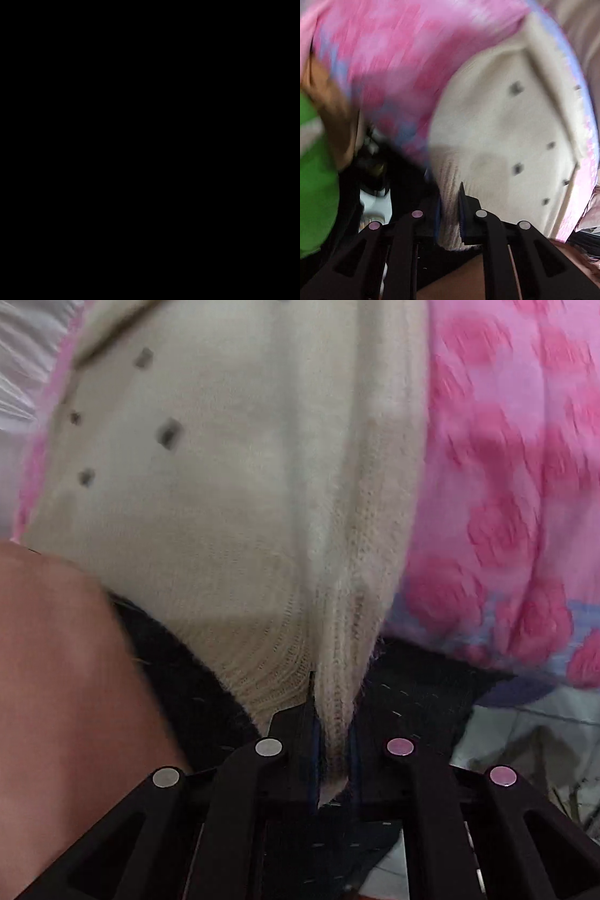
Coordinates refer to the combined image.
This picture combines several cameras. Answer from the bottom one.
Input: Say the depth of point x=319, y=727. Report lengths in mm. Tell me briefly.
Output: Along the camera's viewing axis, point x=319, y=727 is 87 mm out.
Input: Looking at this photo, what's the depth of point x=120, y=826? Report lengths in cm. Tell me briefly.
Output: Measured from the camera, point x=120, y=826 is 5 cm away.
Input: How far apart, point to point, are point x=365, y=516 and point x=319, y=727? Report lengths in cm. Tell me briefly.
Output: The distance separating point x=365, y=516 and point x=319, y=727 is roughly 6 cm.
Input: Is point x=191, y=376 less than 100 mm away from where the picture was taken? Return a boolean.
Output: false
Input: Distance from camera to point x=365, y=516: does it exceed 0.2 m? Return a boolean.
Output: false
